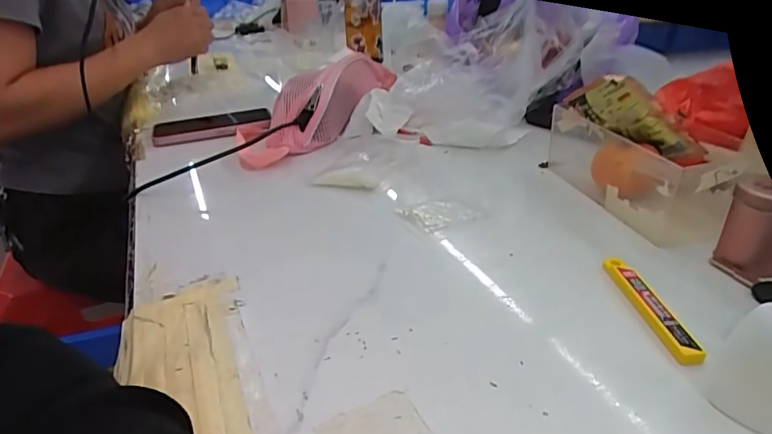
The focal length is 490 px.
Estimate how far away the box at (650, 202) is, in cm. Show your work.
Opposite edges: (547, 159), (728, 207)
Actual size ≈ 17.4 cm
Size in pixels = √((728 - 547)² + (207 - 159)²) = 187 px
Distance = focal length × actual size / size in pixels = 490 × 17.4 / 187 = 45.6 cm
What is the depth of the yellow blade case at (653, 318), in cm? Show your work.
Opposite edges: (610, 257), (697, 364)
Actual size ≈ 9.4 cm
Size in pixels = √((697 - 610)² + (364 - 257)²) = 138 px
Distance = focal length × actual size / size in pixels = 490 × 9.4 / 138 = 33.4 cm
